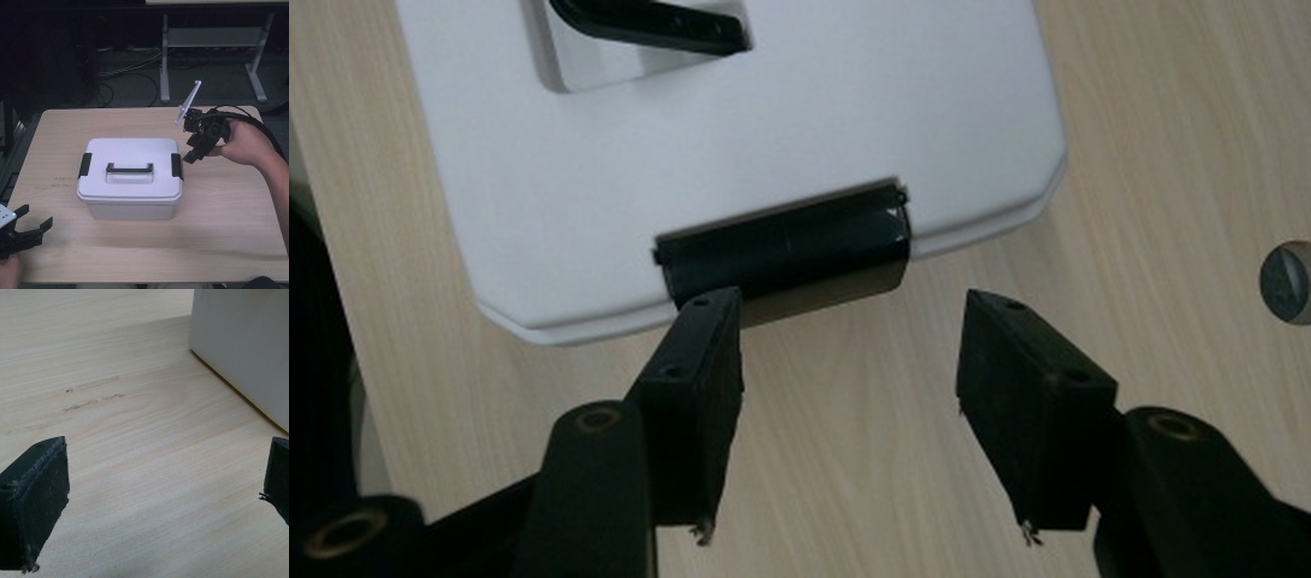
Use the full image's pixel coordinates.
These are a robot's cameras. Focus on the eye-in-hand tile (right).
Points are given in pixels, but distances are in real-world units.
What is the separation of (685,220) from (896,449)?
20.0cm

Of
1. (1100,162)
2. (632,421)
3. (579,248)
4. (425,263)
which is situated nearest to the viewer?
(632,421)

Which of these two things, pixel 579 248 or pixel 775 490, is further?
pixel 775 490

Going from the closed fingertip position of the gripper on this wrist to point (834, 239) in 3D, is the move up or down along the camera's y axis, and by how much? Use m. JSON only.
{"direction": "up", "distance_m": 0.022}

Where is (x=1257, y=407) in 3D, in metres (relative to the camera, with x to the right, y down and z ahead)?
(0.266, 0.068, 0.301)

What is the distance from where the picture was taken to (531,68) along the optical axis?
141 mm

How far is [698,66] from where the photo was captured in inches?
5.63

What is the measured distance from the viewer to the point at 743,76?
14.4 centimetres

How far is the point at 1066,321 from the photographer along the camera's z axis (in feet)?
0.971

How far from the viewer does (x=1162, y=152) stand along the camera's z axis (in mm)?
303

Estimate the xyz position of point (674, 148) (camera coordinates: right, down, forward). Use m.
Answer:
(-0.034, -0.039, 0.142)

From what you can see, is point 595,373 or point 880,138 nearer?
point 880,138

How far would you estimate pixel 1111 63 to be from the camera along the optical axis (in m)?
0.303

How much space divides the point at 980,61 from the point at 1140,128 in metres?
0.217

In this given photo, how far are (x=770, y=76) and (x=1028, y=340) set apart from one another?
0.101m

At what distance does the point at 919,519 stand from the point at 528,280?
0.240m

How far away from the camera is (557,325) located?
0.145 metres

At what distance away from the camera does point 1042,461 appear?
7.3cm

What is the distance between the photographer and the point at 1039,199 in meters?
0.152

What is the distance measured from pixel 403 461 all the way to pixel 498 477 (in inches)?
1.94

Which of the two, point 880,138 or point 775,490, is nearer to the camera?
point 880,138

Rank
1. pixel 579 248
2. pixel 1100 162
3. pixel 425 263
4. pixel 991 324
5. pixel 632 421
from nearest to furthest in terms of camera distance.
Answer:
1. pixel 632 421
2. pixel 991 324
3. pixel 579 248
4. pixel 425 263
5. pixel 1100 162

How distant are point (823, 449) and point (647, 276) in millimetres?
179

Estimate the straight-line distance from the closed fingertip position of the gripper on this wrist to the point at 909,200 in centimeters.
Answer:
5.2

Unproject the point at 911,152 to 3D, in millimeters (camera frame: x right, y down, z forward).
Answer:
(32, -38, 146)

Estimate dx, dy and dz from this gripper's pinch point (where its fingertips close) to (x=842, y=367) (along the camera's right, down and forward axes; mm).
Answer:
(15, 34, 175)

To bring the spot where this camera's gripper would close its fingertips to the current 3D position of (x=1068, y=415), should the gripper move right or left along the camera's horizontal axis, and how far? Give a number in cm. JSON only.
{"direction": "right", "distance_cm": 2.8}
